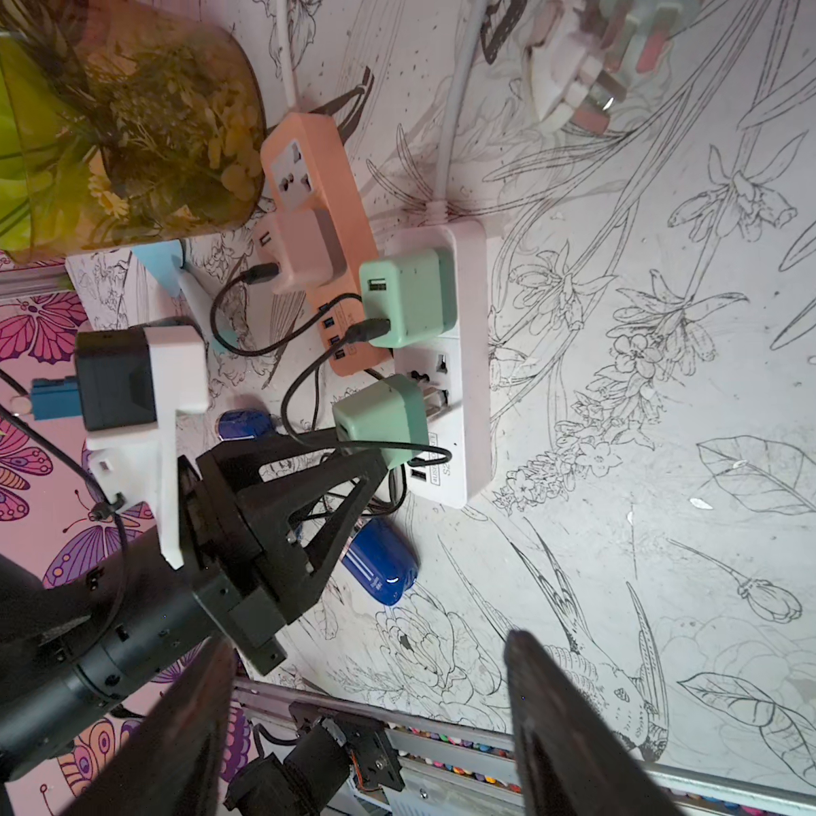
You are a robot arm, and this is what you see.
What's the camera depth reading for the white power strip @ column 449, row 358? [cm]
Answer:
25.8 cm
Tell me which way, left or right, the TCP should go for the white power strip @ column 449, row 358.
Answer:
right
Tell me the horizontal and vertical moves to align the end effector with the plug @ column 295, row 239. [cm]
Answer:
4.4 cm to the left and 4.7 cm up
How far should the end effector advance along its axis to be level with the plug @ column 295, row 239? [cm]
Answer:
21.4 cm
